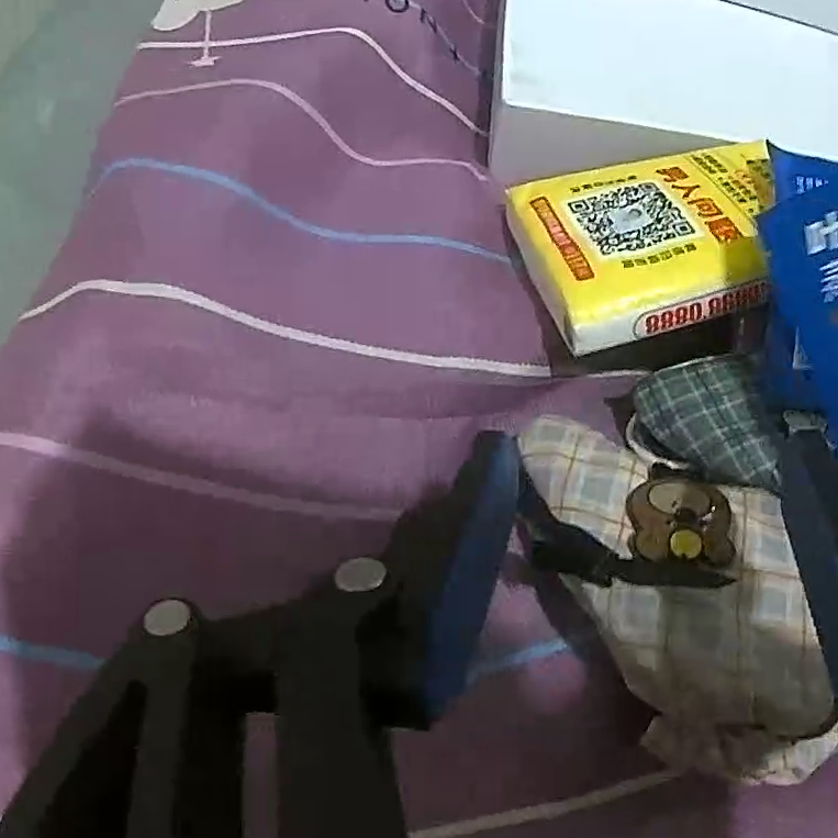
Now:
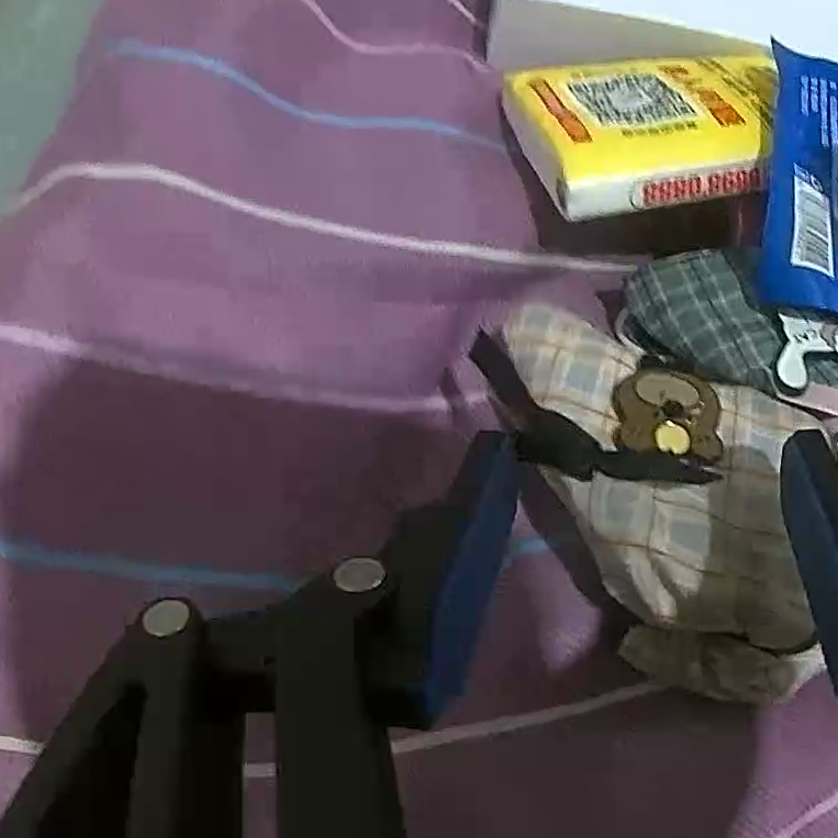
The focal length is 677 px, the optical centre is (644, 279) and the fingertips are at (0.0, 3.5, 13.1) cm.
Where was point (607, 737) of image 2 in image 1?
[631, 819]
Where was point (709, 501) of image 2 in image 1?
[724, 604]
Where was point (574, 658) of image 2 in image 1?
[599, 751]
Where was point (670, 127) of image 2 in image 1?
[669, 252]
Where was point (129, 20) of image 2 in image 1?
[136, 130]
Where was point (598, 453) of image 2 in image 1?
[614, 560]
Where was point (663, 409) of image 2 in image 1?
[676, 516]
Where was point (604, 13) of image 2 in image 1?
[602, 121]
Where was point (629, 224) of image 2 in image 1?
[635, 351]
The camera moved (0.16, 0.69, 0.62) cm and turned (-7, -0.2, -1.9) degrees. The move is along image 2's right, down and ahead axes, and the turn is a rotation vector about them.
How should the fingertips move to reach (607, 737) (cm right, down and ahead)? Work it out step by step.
In image 1: (631, 819)
Lens distortion: too large to triangulate
Estimated depth ≈ 12.0 cm
Right of the camera ≈ -0.8 cm
Down from the camera ≈ 9.8 cm
Offset = (right, down, depth) - fingertips = (-0.8, 9.8, 12.0) - (0.0, 3.5, 13.1) = (-0.8, 6.3, -1.1) cm
Would closing now pinch that exact spot? no
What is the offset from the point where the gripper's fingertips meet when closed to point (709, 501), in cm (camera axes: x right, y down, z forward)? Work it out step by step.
In image 1: (724, 604)
Lens distortion: too large to triangulate
Estimated depth ≈ 12.5 cm
Right of the camera ≈ 1.3 cm
Down from the camera ≈ 4.3 cm
Offset = (right, down, depth) - fingertips = (1.3, 4.3, 12.5) - (0.0, 3.5, 13.1) = (1.3, 0.8, -0.6) cm
Would closing now pinch that exact spot? yes
